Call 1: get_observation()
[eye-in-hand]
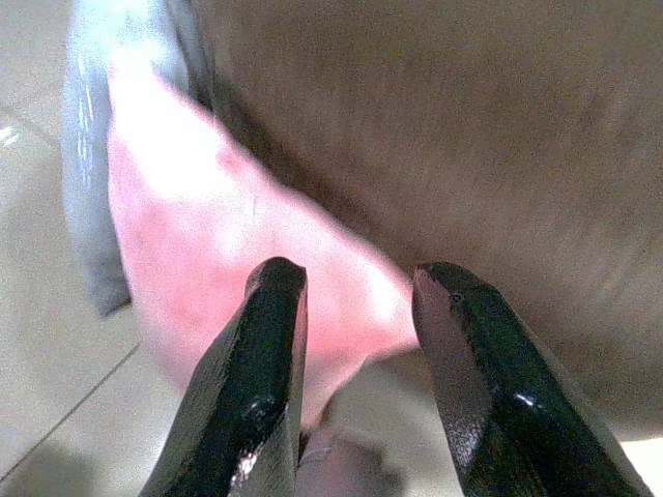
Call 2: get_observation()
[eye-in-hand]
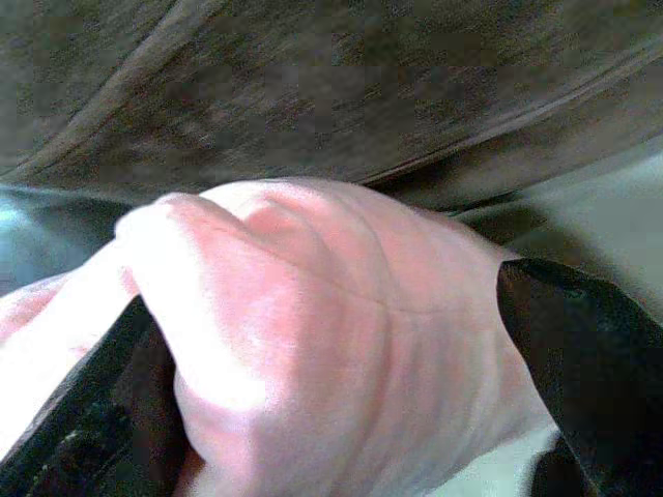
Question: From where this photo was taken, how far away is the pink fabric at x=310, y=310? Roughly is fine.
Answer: 7 centimetres

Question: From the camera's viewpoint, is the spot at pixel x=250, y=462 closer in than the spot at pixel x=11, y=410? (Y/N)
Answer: Y

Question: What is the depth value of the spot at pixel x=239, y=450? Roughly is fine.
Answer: 7 centimetres

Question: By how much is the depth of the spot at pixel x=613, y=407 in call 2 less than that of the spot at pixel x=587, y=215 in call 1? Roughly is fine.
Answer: 15 centimetres

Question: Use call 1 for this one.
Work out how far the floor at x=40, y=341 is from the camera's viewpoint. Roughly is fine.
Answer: 54 centimetres

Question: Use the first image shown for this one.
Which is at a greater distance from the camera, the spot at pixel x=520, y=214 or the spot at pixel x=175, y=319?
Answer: the spot at pixel x=175, y=319

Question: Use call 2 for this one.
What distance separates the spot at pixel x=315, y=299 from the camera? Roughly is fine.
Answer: 7 centimetres

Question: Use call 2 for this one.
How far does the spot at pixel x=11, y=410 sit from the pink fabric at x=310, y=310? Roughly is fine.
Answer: 8 centimetres

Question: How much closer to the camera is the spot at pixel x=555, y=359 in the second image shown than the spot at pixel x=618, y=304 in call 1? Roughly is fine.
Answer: 14 centimetres

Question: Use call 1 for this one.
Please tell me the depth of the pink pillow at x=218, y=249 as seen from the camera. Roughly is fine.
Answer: 25 centimetres

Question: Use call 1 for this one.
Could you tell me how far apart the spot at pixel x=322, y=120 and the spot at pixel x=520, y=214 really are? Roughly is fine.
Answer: 14 centimetres

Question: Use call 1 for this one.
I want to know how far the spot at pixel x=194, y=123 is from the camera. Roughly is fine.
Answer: 28 centimetres

